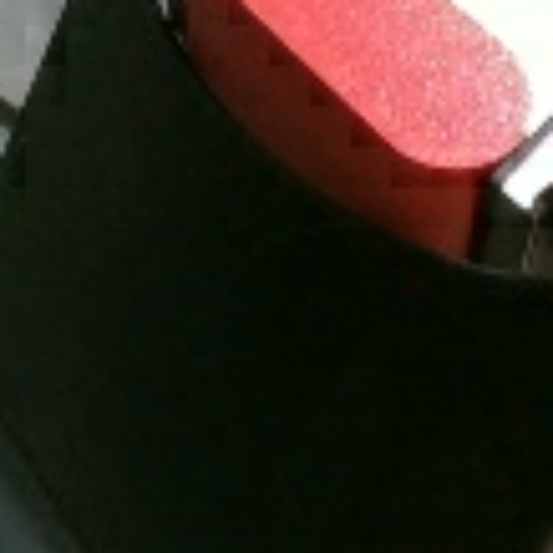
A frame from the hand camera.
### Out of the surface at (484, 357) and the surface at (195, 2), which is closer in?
the surface at (484, 357)

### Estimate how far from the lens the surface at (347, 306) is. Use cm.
approx. 11.1cm

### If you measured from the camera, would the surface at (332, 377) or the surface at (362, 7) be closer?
the surface at (332, 377)

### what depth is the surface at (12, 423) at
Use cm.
approx. 14.5cm

